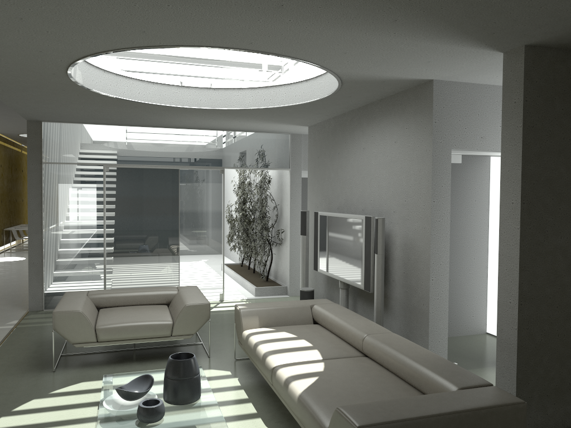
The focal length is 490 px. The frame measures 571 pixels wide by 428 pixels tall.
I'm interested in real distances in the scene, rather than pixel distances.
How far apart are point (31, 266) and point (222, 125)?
3389 mm

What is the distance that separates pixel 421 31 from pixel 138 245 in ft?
18.2

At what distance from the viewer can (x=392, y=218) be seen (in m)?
5.02

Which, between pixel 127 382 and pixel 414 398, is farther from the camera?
pixel 127 382

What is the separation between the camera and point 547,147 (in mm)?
3442

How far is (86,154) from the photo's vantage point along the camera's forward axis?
719 cm

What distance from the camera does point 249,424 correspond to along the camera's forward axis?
11.8ft

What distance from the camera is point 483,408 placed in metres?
2.57

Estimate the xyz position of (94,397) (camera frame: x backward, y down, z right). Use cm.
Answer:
(-405, 151, -157)

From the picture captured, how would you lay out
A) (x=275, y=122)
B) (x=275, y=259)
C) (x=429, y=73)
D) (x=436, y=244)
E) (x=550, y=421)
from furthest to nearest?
(x=275, y=259) → (x=275, y=122) → (x=436, y=244) → (x=429, y=73) → (x=550, y=421)

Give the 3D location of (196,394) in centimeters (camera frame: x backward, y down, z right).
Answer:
(-349, 128, -63)

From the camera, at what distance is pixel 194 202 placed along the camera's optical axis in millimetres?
7650

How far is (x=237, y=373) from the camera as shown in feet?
15.2

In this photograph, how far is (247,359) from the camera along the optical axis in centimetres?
502

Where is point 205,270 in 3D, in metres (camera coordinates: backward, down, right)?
(-7.74, 0.88, -1.25)

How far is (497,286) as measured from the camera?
484 cm

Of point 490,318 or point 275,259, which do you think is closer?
point 490,318

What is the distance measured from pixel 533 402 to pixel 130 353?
3.80 metres

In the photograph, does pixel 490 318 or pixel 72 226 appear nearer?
pixel 490 318

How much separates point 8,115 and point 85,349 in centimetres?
711

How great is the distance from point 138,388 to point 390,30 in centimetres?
304

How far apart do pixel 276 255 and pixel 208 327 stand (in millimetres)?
2860

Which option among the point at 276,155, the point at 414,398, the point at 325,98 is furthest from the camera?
the point at 276,155
